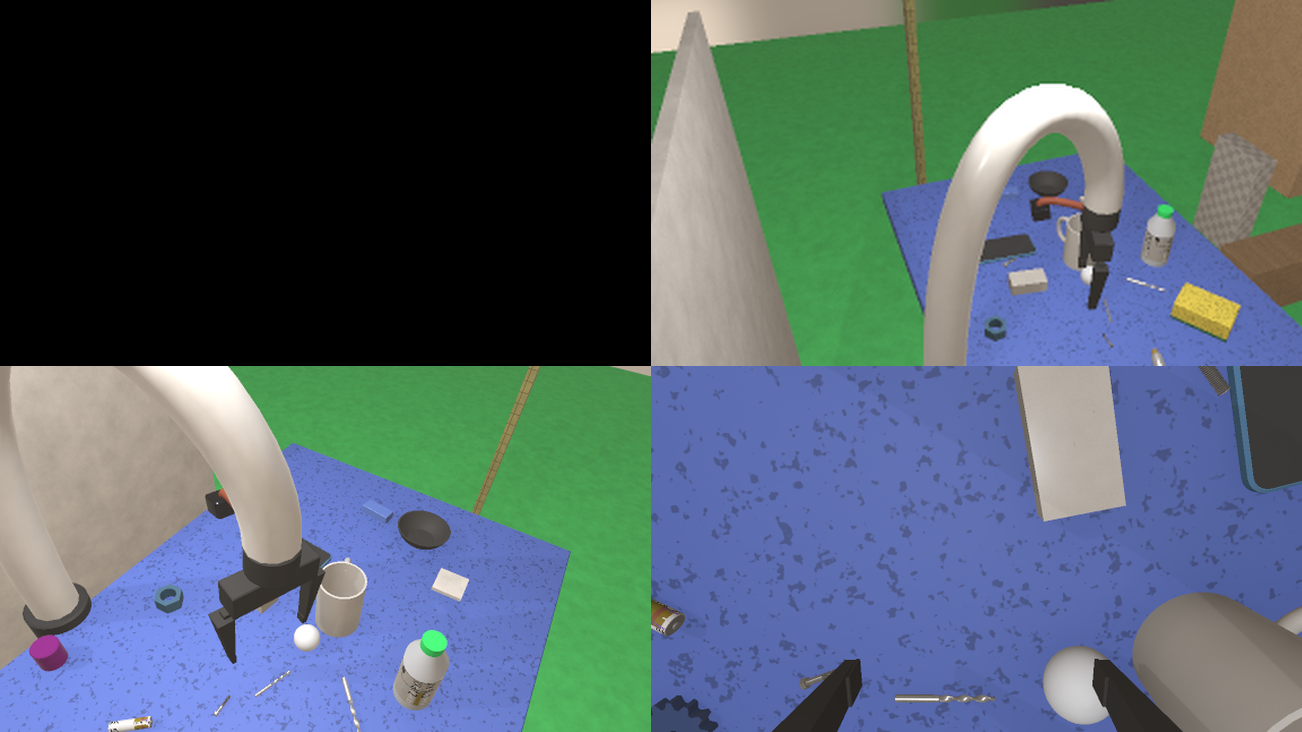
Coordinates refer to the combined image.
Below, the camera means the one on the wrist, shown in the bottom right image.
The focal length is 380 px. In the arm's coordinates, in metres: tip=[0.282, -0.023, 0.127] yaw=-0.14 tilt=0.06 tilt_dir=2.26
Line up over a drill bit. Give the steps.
Drill bit: pixel (939, 698)
Going straight down, the gripper lands at: (980, 632)
Error right in the image ≈ -0.023 m
Error up in the image ≈ -0.042 m
Image right, in the arm's axes = (cos(yaw), sin(yaw)) = (cos(-0.14), sin(-0.14)) = (0.990, -0.140)
Image up, in the arm's axes = (-sin(yaw), cos(yaw)) = (0.140, 0.990)
Move = error right · image right + error up · image up = -0.023 · (0.990, -0.140) + (-0.042) · (0.140, 0.990) = (-0.029, -0.038) m
Goal = tip + move = (0.282, -0.023) + (-0.029, -0.038) = (0.253, -0.061) m
Length of the move = √((-0.029)² + (-0.038)²) = 0.048 m
Already lined up (within 0.02 m)? 0.048 ≥ 0.02, so no
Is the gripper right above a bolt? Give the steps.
Bolt: pixel (809, 681)
Going straight down, the gripper lands at: (980, 632)
Error right in the image ≈ -0.102 m
Error up in the image ≈ -0.030 m
Image right, in the arm's axes = (cos(yaw), sin(yaw)) = (cos(-0.14), sin(-0.14)) = (0.990, -0.140)
Image up, in the arm's axes = (-sin(yaw), cos(yaw)) = (0.140, 0.990)
Move = error right · image right + error up · image up = -0.102 · (0.990, -0.140) + (-0.030) · (0.140, 0.990) = (-0.105, -0.015) m
Goal = tip + move = (0.282, -0.023) + (-0.105, -0.015) = (0.177, -0.038) m
Length of the move = √((-0.105)² + (-0.015)²) = 0.106 m
Lined up (within 0.02 m)? 0.106 ≥ 0.02, so no
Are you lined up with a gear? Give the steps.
Gear: pixel (681, 717)
Going straight down, the gripper lands at: (980, 632)
Error right in the image ≈ -0.183 m
Error up in the image ≈ -0.055 m
Image right, in the arm's axes = (cos(yaw), sin(yaw)) = (cos(-0.14), sin(-0.14)) = (0.990, -0.140)
Image up, in the arm's axes = (-sin(yaw), cos(yaw)) = (0.140, 0.990)
Move = error right · image right + error up · image up = -0.183 · (0.990, -0.140) + (-0.055) · (0.140, 0.990) = (-0.189, -0.029) m
Goal = tip + move = (0.282, -0.023) + (-0.189, -0.029) = (0.093, -0.052) m
Length of the move = √((-0.189)² + (-0.029)²) = 0.191 m
Lined up (within 0.02 m)? 0.191 ≥ 0.02, so no
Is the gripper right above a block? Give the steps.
Block: pixel (1071, 438)
Going straight down, the gripper lands at: (980, 632)
Error right in the image ≈ 0.042 m
Error up in the image ≈ 0.108 m
Image right, in the arm's axes = (cos(yaw), sin(yaw)) = (cos(-0.14), sin(-0.14)) = (0.990, -0.140)
Image up, in the arm's axes = (-sin(yaw), cos(yaw)) = (0.140, 0.990)
Move = error right · image right + error up · image up = 0.042 · (0.990, -0.140) + 0.108 · (0.140, 0.990) = (0.057, 0.101) m
Goal = tip + move = (0.282, -0.023) + (0.057, 0.101) = (0.339, 0.078) m
Length of the move = √(0.057² + 0.101²) = 0.116 m
Lined up (within 0.02 m)? 0.116 ≥ 0.02, so no
